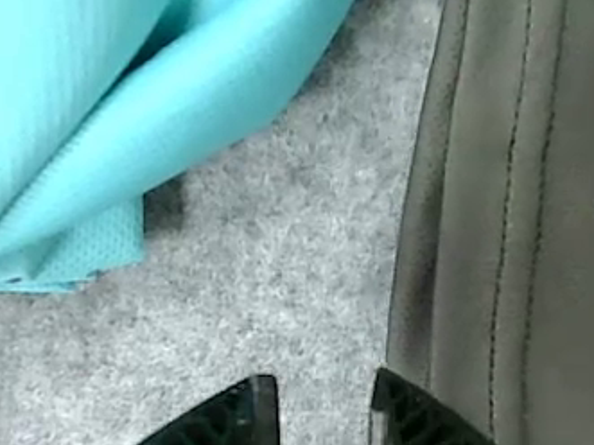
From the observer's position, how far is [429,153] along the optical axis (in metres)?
0.159

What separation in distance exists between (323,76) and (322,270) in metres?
0.038

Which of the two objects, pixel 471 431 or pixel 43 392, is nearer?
pixel 471 431

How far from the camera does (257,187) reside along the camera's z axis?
6.34 inches

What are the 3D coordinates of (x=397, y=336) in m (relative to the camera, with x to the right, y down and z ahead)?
(0.020, 0.023, 0.163)

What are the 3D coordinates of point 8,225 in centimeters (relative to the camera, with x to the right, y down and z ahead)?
(-4.4, 0.0, 12.5)

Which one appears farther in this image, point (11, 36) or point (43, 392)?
point (43, 392)

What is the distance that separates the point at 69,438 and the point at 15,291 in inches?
1.30

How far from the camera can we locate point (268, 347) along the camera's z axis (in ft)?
0.544

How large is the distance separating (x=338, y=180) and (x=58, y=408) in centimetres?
7.5

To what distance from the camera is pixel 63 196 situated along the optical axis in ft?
0.411

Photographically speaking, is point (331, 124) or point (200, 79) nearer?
point (200, 79)

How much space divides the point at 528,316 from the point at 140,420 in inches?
3.25

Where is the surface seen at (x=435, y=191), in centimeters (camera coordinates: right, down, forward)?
(2.7, -0.6, 16.0)

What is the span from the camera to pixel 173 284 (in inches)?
6.47

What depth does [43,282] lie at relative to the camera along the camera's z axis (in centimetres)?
14.6

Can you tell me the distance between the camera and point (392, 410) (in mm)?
118

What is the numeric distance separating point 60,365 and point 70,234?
0.135 feet

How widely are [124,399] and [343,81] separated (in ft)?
0.258

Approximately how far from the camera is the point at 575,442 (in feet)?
0.537

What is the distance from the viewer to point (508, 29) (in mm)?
155
